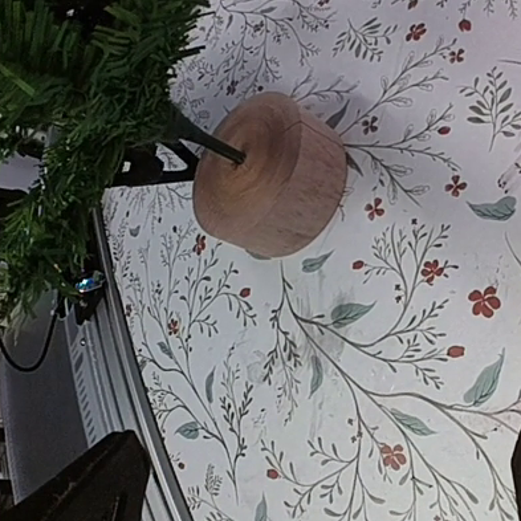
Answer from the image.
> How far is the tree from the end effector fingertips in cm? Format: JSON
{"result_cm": 14.9}
